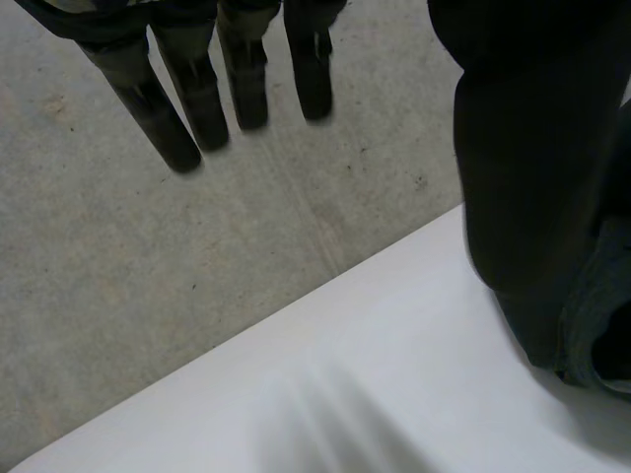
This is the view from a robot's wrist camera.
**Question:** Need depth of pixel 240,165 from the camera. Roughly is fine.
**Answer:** That's 594 millimetres.

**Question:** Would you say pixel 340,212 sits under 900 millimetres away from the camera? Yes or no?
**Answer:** Yes.

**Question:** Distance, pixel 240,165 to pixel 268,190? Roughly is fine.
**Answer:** Best guess: 59 millimetres.

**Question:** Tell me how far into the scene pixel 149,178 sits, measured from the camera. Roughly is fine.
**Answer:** That's 562 millimetres.

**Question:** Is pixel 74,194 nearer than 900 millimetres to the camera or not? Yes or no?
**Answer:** Yes.

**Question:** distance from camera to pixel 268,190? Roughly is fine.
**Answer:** The camera is 612 millimetres from pixel 268,190.

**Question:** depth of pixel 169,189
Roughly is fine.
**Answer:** About 572 millimetres.

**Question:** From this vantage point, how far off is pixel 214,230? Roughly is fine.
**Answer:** Roughly 595 millimetres from the viewpoint.

